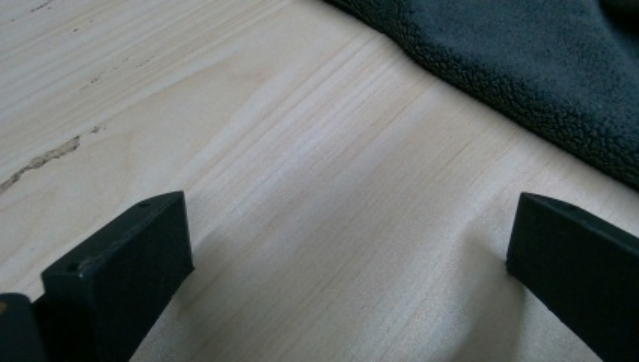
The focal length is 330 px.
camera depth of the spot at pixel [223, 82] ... 129 mm
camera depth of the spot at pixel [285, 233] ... 101 mm
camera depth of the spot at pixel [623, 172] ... 106 mm
